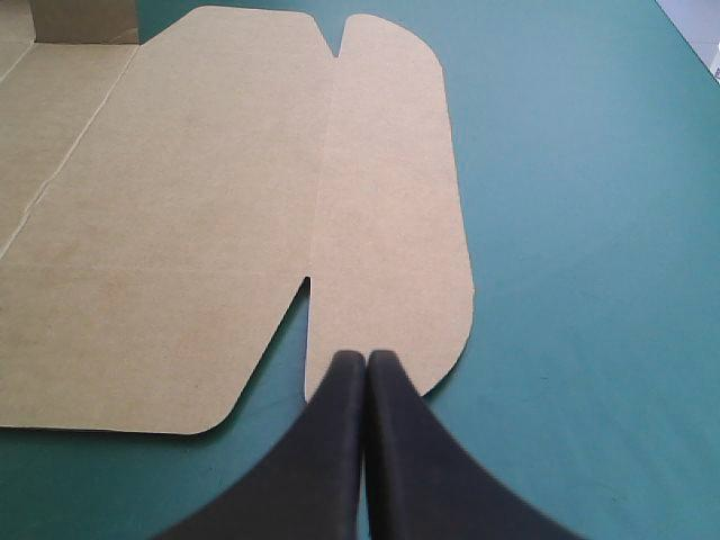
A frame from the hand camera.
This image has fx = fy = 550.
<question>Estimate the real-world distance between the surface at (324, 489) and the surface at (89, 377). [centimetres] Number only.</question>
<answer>25.5</answer>
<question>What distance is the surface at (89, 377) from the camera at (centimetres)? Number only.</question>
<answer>28.5</answer>
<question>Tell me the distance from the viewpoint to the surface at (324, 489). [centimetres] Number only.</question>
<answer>7.0</answer>
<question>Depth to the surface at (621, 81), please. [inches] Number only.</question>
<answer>21.0</answer>
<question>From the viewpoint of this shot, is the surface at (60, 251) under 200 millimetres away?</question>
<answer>Nope.</answer>
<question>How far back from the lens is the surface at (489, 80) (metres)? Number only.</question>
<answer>0.523</answer>
